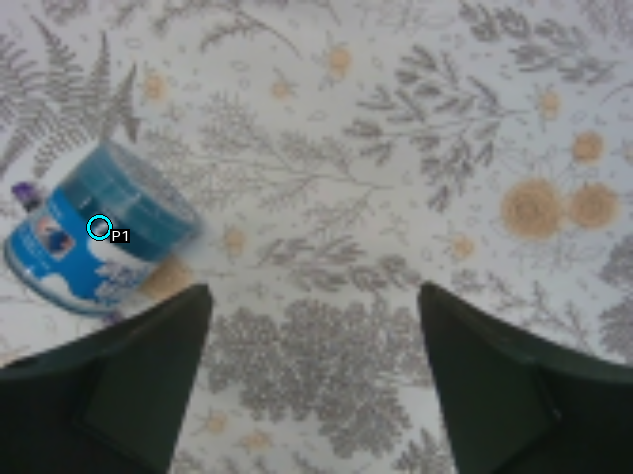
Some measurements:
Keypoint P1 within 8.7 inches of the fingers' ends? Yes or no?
yes
